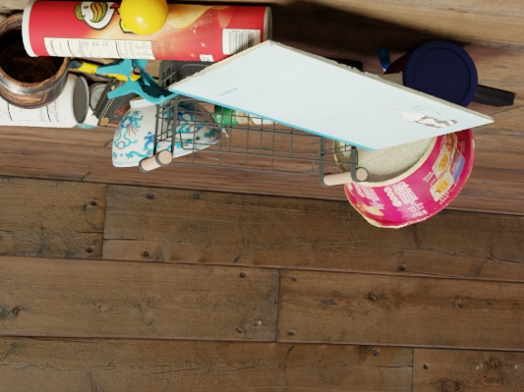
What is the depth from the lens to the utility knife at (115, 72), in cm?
112.2
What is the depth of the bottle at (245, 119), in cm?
124.4
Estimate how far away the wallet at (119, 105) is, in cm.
120.0
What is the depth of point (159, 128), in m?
1.113
